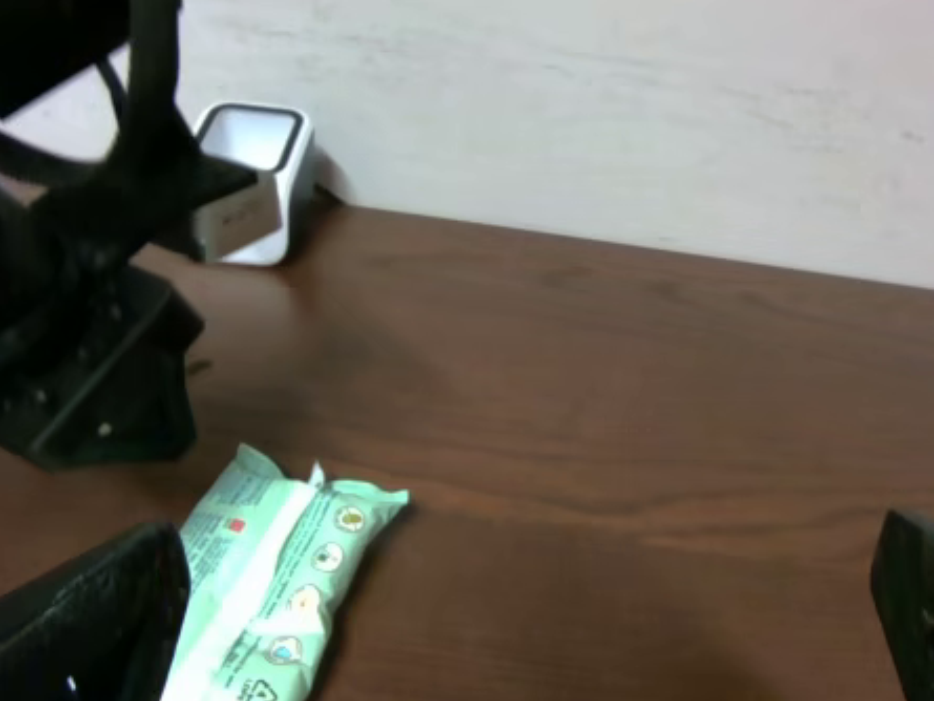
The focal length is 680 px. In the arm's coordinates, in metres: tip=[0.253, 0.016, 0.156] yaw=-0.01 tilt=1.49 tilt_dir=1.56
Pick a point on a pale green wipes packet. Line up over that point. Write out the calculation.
Pale green wipes packet: at (280, 532)
Spot straight below the gripper: below the picture
Offset right in the picture ≈ -0.082 m
Offset up in the picture ≈ 0.125 m
Picture right, in the arm's axes = (cos(yaw), sin(yaw)) = (cos(-0.01), sin(-0.01)) = (1.000, -0.010)
Picture up, in the arm's axes = (-sin(yaw), cos(yaw)) = (0.010, 1.000)
Move = offset right * picture right + offset up * picture up = -0.082 * (1.000, -0.010) + 0.125 * (0.010, 1.000) = (-0.081, 0.126) m
New position = tip + move = (0.253, 0.016) + (-0.081, 0.126) = (0.172, 0.142) m
Distance to move = sqrt((-0.081)^2 + 0.126^2) = 0.150 m
Lined up to begin with (within 0.02 m)? 0.150 >= 0.02, so no
